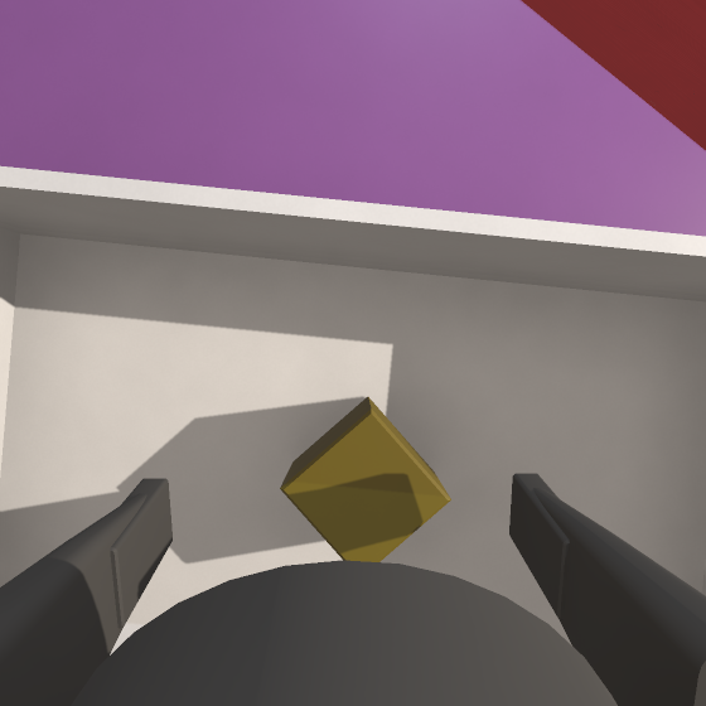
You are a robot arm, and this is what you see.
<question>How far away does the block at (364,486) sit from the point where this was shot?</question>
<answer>Depth: 6.7 in.</answer>
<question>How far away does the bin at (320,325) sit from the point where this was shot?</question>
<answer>Depth: 8.1 in.</answer>
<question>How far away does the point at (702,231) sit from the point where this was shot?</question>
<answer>Depth: 8.2 in.</answer>
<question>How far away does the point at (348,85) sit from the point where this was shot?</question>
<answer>Depth: 8.2 in.</answer>
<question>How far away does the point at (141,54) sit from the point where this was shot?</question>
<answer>Depth: 8.2 in.</answer>
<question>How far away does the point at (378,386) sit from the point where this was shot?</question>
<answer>Depth: 8.2 in.</answer>
